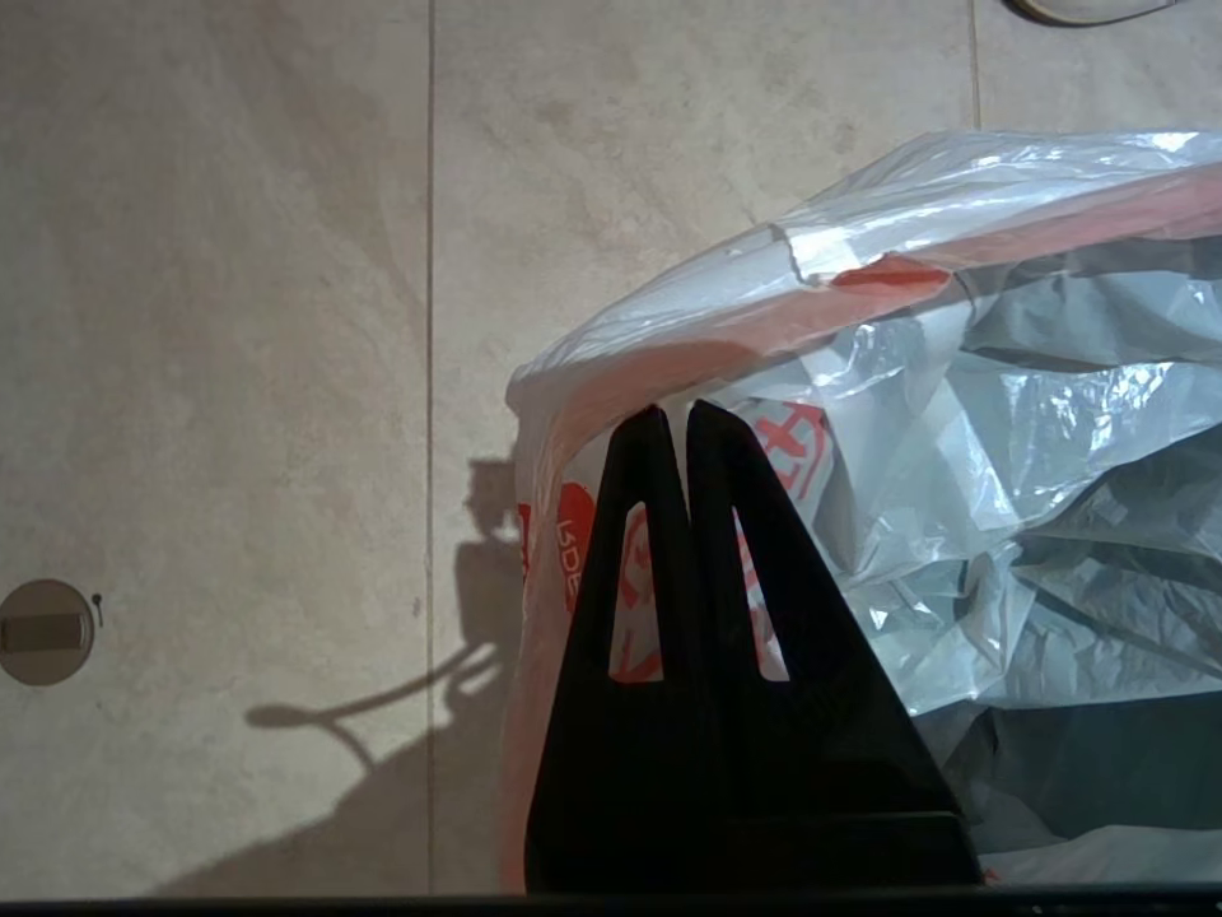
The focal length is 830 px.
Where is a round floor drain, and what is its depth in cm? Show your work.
Location: (41, 619)
Opposite edges: (43, 580), (43, 684)
Apparent size = 684 − 580 = 104 px
Physical size ≈ 6.3 cm
Distance from the camera = focal length × physical size ÷ apparent size = 830 × 6.3 ÷ 104 = 50.3 cm
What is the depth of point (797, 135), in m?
0.476
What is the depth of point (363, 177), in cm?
49.6
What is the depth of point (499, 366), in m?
0.487
